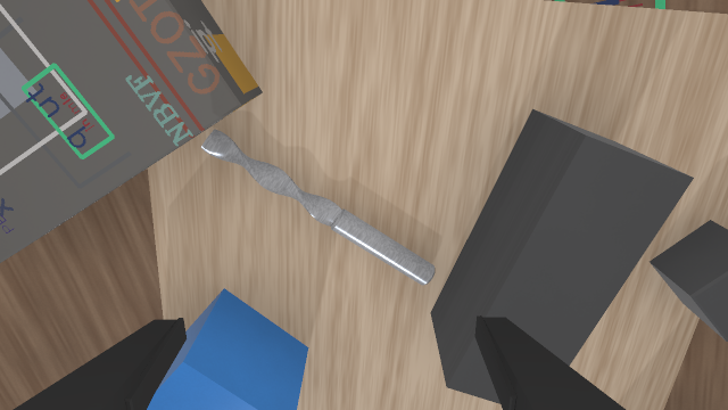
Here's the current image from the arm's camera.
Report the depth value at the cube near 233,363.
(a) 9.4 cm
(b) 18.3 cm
(b)
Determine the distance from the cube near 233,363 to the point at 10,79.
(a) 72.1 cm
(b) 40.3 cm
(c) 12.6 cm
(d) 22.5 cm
(c)
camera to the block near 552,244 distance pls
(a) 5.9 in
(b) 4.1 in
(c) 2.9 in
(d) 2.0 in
(a)
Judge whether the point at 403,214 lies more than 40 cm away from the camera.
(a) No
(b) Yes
(a)
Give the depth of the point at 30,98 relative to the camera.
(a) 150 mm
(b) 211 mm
(a)
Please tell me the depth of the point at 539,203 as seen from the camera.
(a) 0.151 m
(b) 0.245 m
(a)
